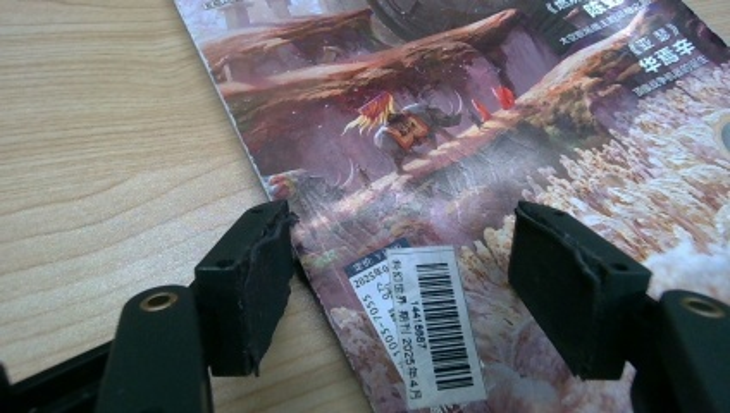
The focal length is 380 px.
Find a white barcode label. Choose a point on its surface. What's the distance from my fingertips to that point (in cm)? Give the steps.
Where the fingertips would meet: at (397, 232), depth: about 11.4 cm
White barcode label: at (431, 324), depth: about 9.9 cm
Ahead = object depth - fingertip depth = 9.9 - 11.4 = -1.5 cm
Right of the fingertips: about 0.8 cm
Down from the fingertips: about 2.3 cm
Straight-line distance = sqrt(ahead^2 + right^2 + down^2) = sqrt((-1.5)^2 + 0.8^2 + 2.3^2) = 2.9 cm
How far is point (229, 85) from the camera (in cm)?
13.1
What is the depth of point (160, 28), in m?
0.15
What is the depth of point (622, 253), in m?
0.07
